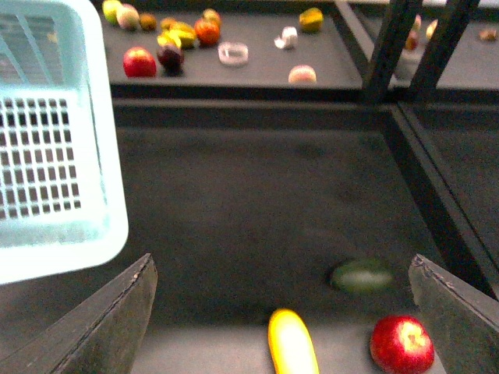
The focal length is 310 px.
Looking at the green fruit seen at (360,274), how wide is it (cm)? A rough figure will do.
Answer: 5 centimetres
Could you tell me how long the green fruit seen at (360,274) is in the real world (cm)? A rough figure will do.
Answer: 10 centimetres
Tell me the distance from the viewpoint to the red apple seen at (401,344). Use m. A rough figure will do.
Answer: 0.40 metres
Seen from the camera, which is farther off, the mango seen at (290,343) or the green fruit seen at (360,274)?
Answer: the green fruit
